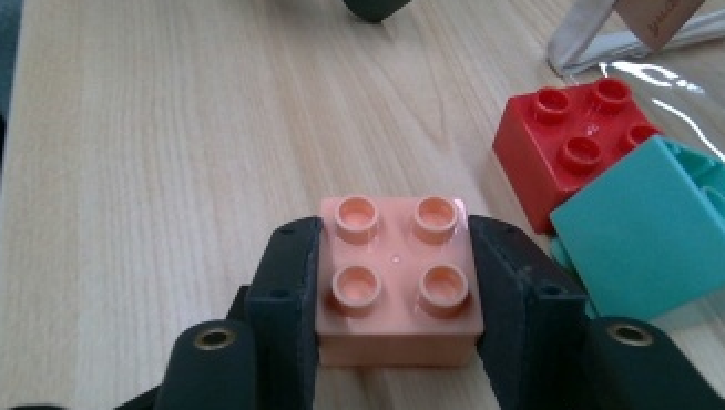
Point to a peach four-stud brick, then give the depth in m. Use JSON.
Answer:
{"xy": [395, 282], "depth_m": 0.086}

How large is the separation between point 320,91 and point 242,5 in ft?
0.18

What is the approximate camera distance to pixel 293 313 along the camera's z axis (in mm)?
67

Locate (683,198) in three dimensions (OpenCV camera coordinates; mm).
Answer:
(61, -1, 92)

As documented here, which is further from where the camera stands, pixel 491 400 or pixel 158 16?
pixel 158 16

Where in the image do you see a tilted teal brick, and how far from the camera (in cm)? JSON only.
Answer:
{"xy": [672, 227], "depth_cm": 9.2}

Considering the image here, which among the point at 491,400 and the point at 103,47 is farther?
the point at 103,47

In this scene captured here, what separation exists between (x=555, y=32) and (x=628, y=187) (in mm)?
76

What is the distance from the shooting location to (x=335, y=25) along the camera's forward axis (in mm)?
172

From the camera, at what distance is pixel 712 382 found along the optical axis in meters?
0.10

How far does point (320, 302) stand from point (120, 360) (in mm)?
56

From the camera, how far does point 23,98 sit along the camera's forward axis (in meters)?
0.15

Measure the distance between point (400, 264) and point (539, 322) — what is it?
0.03 meters

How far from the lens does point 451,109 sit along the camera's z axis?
150mm

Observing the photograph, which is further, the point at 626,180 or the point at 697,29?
the point at 697,29

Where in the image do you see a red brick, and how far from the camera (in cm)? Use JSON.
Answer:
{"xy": [575, 142], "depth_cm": 11.4}

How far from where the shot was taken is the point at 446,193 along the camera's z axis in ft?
0.43

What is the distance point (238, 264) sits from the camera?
0.12m

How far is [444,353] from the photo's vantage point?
3.55 inches

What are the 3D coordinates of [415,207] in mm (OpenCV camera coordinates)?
(10, 0, 91)
